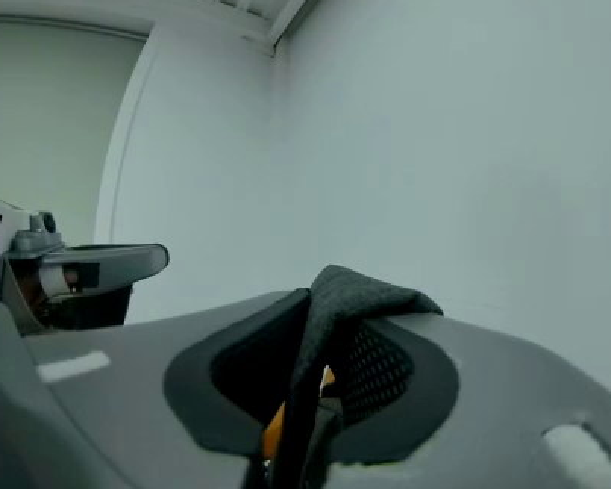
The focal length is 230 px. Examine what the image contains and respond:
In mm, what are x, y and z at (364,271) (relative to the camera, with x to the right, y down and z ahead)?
(199, 97, 779)

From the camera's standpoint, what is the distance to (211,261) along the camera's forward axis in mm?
1326

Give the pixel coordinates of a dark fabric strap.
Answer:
(357, 291)

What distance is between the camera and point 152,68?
39.93 inches

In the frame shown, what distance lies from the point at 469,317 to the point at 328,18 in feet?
5.01

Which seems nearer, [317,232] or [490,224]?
[490,224]

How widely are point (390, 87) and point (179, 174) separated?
3.895 feet

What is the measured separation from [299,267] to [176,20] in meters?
1.85

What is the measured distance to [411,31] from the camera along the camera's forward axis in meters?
0.50

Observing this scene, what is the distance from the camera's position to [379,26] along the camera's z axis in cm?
61.1

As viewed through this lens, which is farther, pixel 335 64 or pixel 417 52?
pixel 335 64

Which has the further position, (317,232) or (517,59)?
(317,232)

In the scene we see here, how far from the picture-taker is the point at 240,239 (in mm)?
1396

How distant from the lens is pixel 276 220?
1338 millimetres

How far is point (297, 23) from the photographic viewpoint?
3.873 feet

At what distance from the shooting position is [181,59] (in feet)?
3.55

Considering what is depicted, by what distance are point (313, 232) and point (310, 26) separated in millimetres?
1333

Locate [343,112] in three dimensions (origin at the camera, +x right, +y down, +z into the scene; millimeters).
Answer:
(157, -544, 836)
